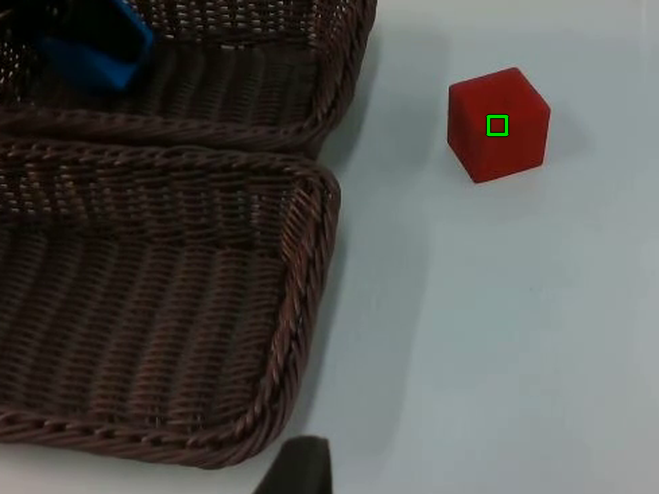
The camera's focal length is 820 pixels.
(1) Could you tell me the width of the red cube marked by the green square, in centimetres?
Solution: 7.2
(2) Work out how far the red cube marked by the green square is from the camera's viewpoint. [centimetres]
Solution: 50.9
